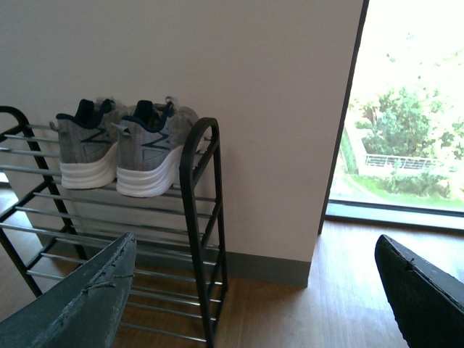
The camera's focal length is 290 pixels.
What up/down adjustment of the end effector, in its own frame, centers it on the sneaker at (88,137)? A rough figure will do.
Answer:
10 cm down
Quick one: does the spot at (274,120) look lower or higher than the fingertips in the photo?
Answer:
higher
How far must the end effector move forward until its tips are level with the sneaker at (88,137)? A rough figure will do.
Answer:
about 33 cm
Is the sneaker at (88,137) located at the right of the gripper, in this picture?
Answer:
no
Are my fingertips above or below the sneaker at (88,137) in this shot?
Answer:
below
